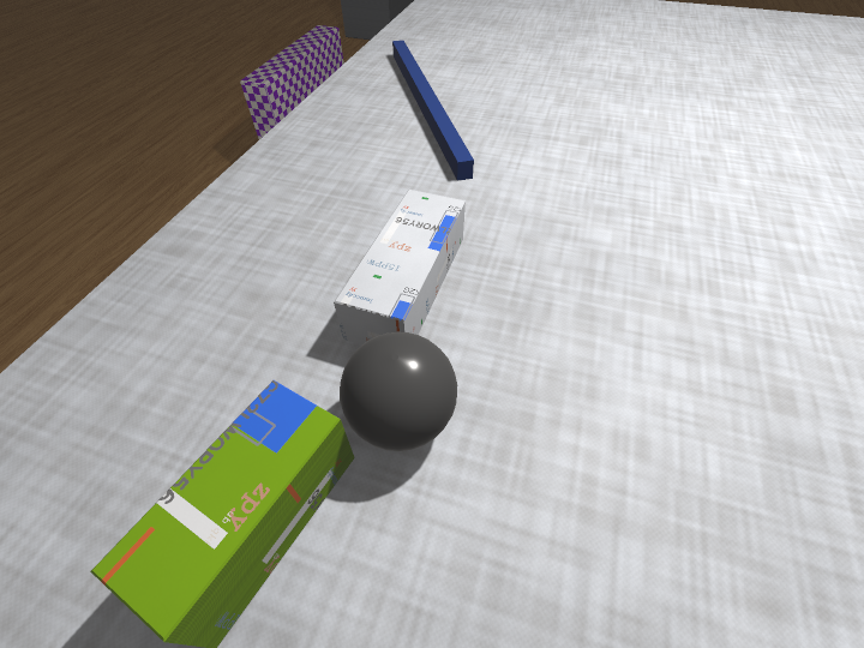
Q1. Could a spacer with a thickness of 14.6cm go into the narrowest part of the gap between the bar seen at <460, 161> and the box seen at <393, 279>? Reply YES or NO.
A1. NO

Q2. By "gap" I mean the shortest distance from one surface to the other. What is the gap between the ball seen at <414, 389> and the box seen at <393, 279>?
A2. Approximately 1.0cm

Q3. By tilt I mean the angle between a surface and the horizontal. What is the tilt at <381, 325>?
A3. Approximately 90 deg

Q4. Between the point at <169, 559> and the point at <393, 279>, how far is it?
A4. Approximately 16.1cm

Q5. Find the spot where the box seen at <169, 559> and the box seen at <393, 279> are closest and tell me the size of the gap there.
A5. Approximately 5.8cm

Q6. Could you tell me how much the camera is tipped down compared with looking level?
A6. Approximately 51 deg

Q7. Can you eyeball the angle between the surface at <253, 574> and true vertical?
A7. Approximately 0 deg

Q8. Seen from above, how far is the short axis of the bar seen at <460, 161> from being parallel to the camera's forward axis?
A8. Approximately 76 deg

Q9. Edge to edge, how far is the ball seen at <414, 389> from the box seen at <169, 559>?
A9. Approximately 0.4cm

